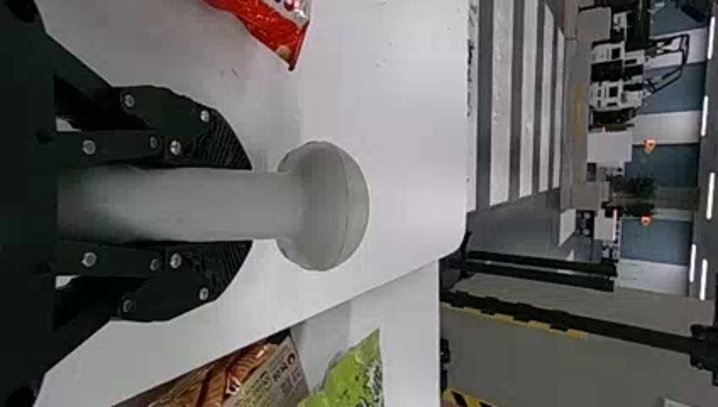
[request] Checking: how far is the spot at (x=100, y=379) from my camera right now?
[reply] 0.18 metres
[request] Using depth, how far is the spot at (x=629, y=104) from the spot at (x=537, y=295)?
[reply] 8.00 metres
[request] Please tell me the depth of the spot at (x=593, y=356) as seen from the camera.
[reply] 1.87 metres
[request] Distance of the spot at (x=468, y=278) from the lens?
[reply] 2.50 metres
